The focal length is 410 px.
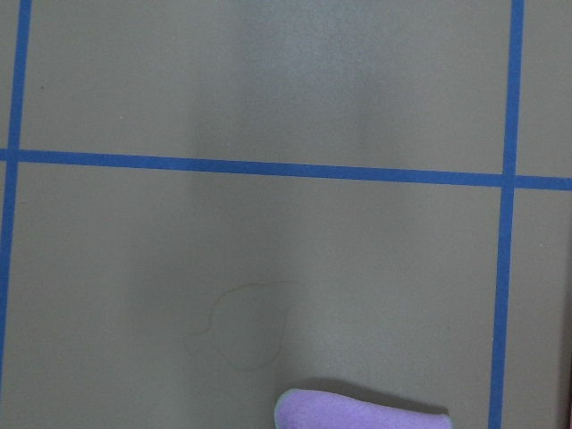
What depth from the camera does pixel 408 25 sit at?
327mm

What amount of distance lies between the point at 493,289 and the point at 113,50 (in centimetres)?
35.7

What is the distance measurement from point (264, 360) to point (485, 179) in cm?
22.4

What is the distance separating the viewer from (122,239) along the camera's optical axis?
0.332 m

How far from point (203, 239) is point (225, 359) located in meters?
0.096

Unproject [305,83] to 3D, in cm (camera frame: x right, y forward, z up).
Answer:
(1.4, 32.9, 10.3)

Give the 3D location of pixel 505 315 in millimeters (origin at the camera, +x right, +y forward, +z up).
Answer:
(169, 320, -80)

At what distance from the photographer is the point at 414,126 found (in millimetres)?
325

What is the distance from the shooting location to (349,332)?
32.4cm

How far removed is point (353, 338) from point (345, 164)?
0.137 metres

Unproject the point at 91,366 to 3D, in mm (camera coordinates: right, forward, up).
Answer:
(-157, 331, -123)

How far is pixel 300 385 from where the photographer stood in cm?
32.5

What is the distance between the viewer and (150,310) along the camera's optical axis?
330 mm

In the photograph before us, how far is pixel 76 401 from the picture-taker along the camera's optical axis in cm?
33.0

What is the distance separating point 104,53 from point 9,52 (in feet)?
0.262

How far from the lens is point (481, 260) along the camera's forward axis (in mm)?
322

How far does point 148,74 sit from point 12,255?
0.183m

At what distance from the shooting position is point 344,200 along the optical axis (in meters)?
0.326
